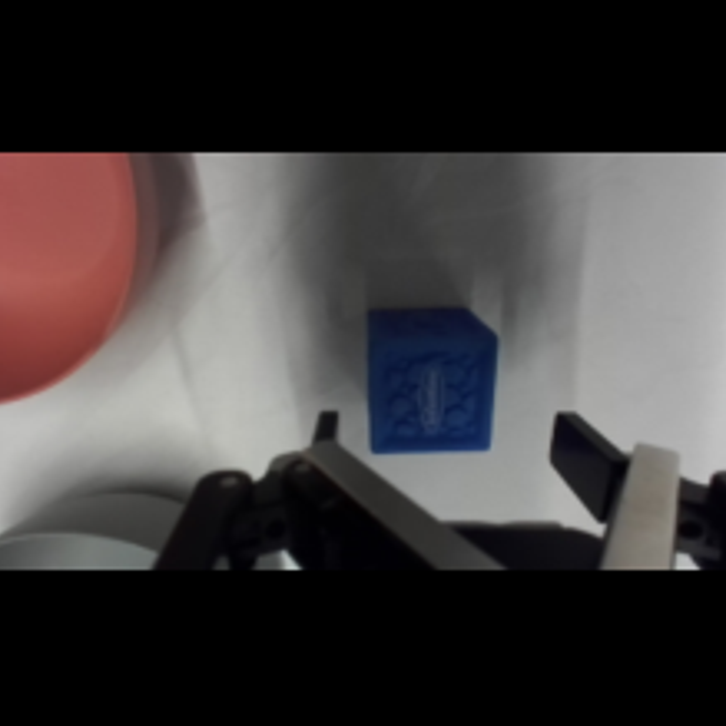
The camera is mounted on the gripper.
Find the depth of the pink bowl at (61, 263). In centimetres, please. Use a full sentence.
Answer:
Along the camera's viewing axis, the pink bowl at (61, 263) is 20.0 centimeters out.
In this image, is the tabletop at (624, 273) over 9.8 centimeters away from the camera?
Answer:
Yes.
What is the distance between the camera and the blue cube at (432, 379) (centimetres)? Use a full sentence.
Answer:
The camera sees the blue cube at (432, 379) at a depth of 16.8 centimeters.
Distance of the surface at (585, 488) from camera < 29 centimeters?
Answer:
Yes.
The surface at (608, 263) vs the surface at (154, 482), which is nearer the lens? Use a full sentence.
Answer:
The nearer to the camera, of the surface at (608, 263) and the surface at (154, 482), is the surface at (608, 263).
